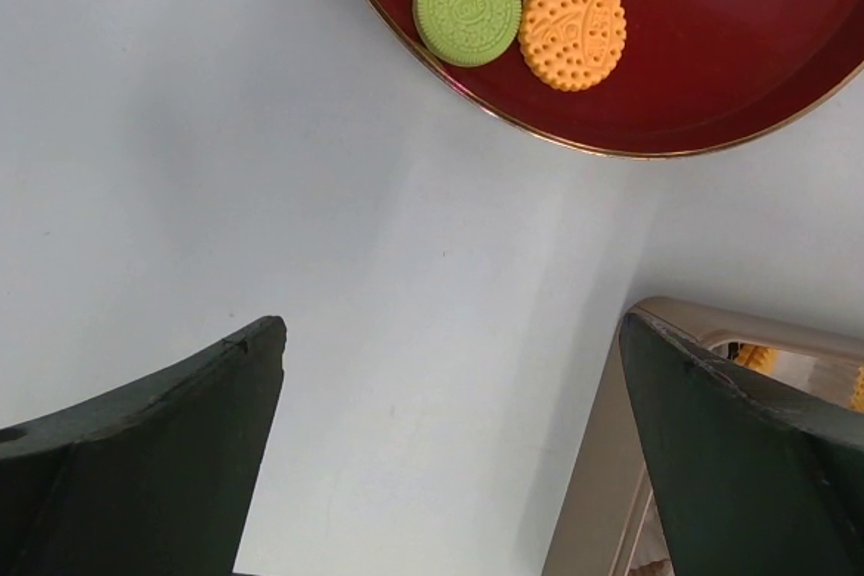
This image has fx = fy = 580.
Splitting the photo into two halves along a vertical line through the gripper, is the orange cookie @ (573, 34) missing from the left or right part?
left
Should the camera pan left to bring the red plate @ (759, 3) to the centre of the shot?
no
